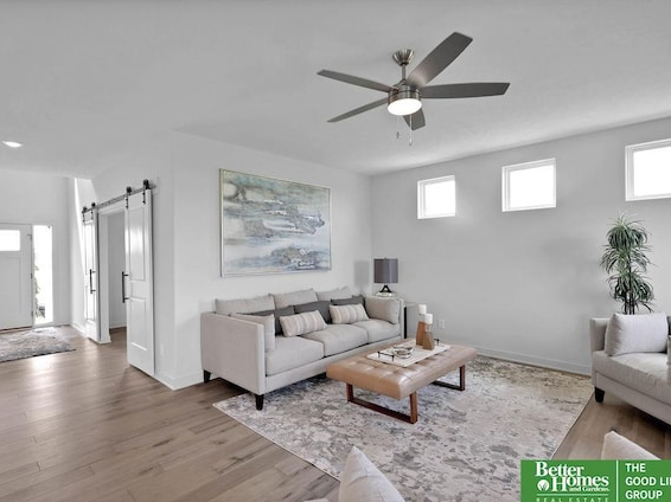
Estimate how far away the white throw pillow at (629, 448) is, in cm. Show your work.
Edge pixels: (600, 455), (659, 458)
True size: about 17.2 cm
Apparent size = sqrt((659 - 600)^2 + (458 - 455)^2) = 59 px
Focal length: about 360 px
Distance from the camera = focal length * true size / apparent size = 360 * 17.2 / 59 = 104.9 cm
